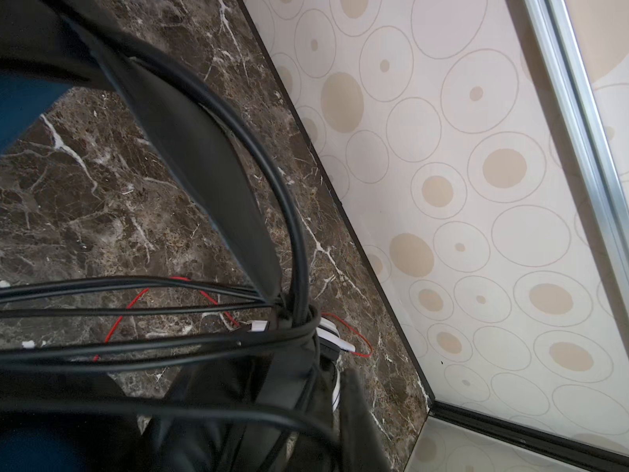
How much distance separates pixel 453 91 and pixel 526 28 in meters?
0.102

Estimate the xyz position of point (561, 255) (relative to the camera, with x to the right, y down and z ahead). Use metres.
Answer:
(0.381, 0.028, 0.375)

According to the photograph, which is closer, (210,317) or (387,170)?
(210,317)

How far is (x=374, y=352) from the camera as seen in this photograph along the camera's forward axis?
585 millimetres

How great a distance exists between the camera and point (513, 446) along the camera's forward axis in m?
0.552

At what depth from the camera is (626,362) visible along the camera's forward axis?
1.223 ft

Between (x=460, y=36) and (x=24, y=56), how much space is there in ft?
1.476

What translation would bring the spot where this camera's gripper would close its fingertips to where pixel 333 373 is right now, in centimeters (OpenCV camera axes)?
(2.4, 14.8, 31.2)

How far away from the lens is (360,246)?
0.642 metres

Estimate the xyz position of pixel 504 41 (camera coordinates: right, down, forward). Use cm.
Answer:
(24.6, -23.6, 32.0)

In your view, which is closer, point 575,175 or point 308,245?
point 575,175

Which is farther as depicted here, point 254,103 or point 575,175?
point 254,103

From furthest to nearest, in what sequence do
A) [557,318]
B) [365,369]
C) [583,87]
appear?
[365,369] → [557,318] → [583,87]

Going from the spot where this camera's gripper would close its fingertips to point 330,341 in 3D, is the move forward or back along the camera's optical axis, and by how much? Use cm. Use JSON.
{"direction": "forward", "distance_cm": 31.1}

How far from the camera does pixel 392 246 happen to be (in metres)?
0.596

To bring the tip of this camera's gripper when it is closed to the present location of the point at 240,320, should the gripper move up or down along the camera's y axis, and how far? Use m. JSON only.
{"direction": "down", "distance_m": 0.076}

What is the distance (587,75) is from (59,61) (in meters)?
0.433

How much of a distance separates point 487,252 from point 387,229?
0.662 ft

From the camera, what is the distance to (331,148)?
23.24 inches

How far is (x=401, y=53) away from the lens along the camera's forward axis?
0.412m

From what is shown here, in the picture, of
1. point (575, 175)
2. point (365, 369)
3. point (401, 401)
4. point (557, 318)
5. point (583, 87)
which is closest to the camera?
point (583, 87)

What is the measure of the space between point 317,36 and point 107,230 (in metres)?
0.459

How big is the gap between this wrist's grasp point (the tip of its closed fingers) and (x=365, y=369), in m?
0.525

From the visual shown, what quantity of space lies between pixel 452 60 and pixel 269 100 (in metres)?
0.339

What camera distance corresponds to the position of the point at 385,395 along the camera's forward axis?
579mm

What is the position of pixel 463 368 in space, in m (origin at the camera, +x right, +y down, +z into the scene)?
(0.356, 0.295, 0.603)

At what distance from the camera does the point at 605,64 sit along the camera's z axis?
0.876 feet
